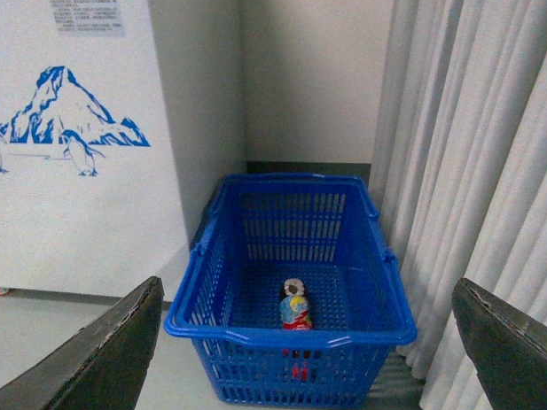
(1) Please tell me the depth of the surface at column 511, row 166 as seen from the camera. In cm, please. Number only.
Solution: 36.8
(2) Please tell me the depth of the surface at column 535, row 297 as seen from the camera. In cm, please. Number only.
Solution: 35.8
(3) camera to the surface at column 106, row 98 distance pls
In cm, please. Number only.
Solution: 50.5
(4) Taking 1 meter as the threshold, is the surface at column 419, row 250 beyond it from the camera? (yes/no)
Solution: no
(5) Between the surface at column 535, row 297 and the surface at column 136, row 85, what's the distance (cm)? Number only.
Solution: 54.8
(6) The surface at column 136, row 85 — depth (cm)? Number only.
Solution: 49.4
